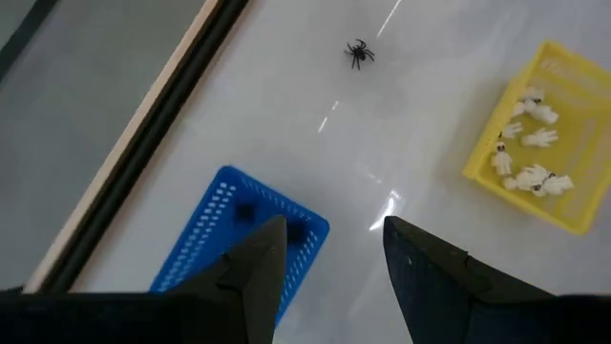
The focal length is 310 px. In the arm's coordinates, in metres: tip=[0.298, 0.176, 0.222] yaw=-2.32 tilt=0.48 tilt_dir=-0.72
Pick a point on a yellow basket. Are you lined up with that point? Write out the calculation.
Yellow basket: pixel (575, 124)
Spot straight below the gripper: (323, 222)
Error right in the picture ≈ 0.277 m
Error up in the picture ≈ 0.103 m
Picture right, in the arm's axes = (cos(yaw), sin(yaw)) = (cos(-2.32), sin(-2.32)) = (-0.681, -0.732)
Picture up, in the arm's axes = (-sin(yaw), cos(yaw)) = (0.732, -0.681)
Move = error right · picture right + error up · picture up = 0.277 · (-0.681, -0.732) + 0.103 · (0.732, -0.681) = (-0.113, -0.273) m
New position = tip + move = (0.298, 0.176) + (-0.113, -0.273) = (0.185, -0.097) m
Length of the move = √((-0.113)² + (-0.273)²) = 0.295 m
Lined up (within 0.02 m)? 0.295 ≥ 0.02, so no
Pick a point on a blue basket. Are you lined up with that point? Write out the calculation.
Blue basket: pixel (221, 235)
Spot straight below the gripper: (323, 222)
Error right in the picture ≈ -0.105 m
Error up in the picture ≈ -0.014 m
Picture right, in the arm's axes = (cos(yaw), sin(yaw)) = (cos(-2.32), sin(-2.32)) = (-0.681, -0.732)
Picture up, in the arm's axes = (-sin(yaw), cos(yaw)) = (0.732, -0.681)
Move = error right · picture right + error up · picture up = -0.105 · (-0.681, -0.732) + (-0.014) · (0.732, -0.681) = (0.061, 0.086) m
New position = tip + move = (0.298, 0.176) + (0.061, 0.086) = (0.359, 0.262) m
Length of the move = √(0.061² + 0.086²) = 0.105 m
Lined up (within 0.02 m)? 0.105 ≥ 0.02, so no
